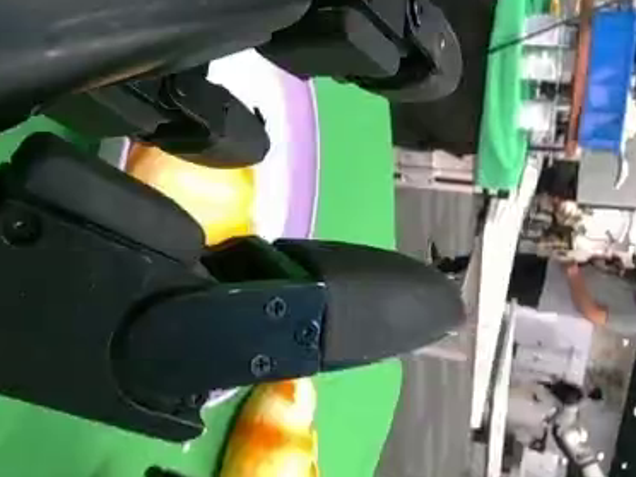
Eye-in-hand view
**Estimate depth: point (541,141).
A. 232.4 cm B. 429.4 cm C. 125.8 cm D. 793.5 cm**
C

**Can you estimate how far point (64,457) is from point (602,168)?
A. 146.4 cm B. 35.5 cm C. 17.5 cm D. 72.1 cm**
A

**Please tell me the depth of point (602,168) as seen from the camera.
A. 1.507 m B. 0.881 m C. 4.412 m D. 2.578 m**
A

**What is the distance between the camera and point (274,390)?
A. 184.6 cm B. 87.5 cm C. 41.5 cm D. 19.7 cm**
C

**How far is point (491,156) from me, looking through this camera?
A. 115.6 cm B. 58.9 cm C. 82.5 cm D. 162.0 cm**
A

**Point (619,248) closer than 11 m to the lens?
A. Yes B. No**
A

